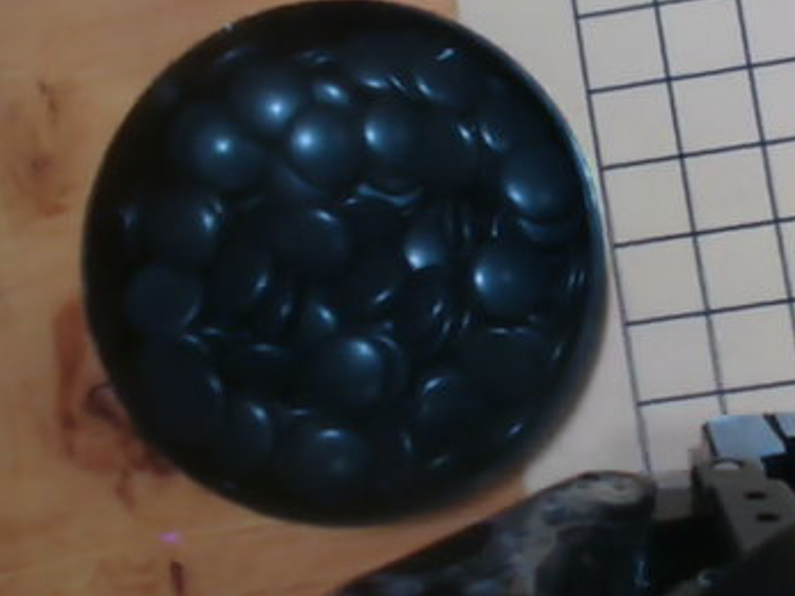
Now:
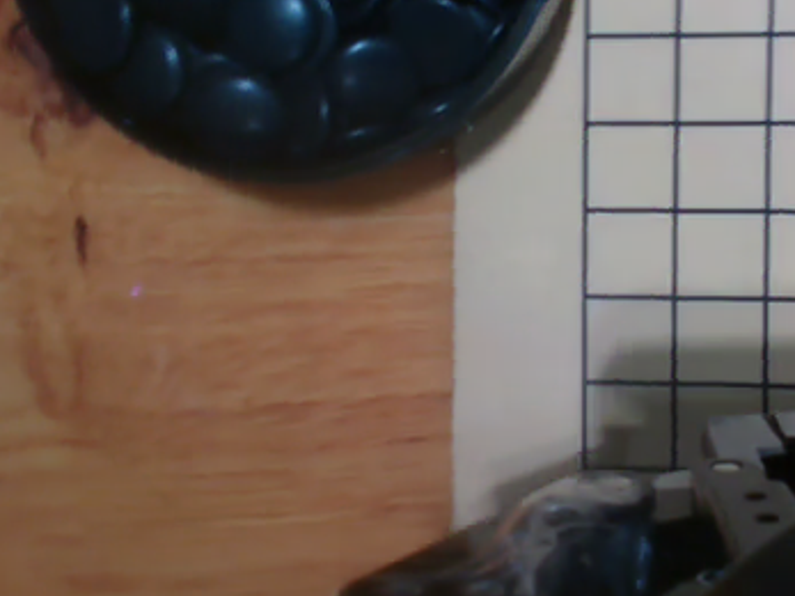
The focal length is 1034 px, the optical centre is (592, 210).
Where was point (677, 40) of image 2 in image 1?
[707, 316]
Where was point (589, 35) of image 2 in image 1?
[627, 322]
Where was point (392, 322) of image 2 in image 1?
out of view
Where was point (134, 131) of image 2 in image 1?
[233, 493]
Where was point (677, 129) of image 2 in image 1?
[720, 398]
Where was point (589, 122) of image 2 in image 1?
[639, 403]
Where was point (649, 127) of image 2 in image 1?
[694, 399]
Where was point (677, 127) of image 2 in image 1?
[719, 396]
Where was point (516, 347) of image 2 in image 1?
out of view
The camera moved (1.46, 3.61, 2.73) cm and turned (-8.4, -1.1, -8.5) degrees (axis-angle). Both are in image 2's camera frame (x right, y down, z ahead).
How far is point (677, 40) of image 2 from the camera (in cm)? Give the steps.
Same point in image 1: (707, 316)
Lens distortion: small
Without the rotation = (707, 316) rotated by (8.4, 1.1, 8.5) degrees = (721, 182)
Parallax in y = 182 - 40 = 142 px
Pixels from centre = 182 - 210 = -28 px
Depth = (focal length * move down - pixels from centre * move ahead) / parallax = (1034 * 3.61 - (-28) * 2.73) / 142 = (3732.74 - (-76.44)) / 142 = 3809.18 / 142 = 26.8 cm
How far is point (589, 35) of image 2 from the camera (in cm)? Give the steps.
Same point in image 1: (627, 322)
Lens distortion: small
Without the rotation = (627, 322) rotated by (8.4, 1.1, 8.5) degrees = (641, 176)
Parallax in y = 176 - 35 = 141 px
Pixels from centre = 176 - 210 = -34 px
Depth = (focal length * move down - pixels from centre * move ahead) / parallax = (1034 * 3.61 - (-34) * 2.73) / 141 = (3732.74 - (-92.82)) / 141 = 3825.56 / 141 = 27.1 cm
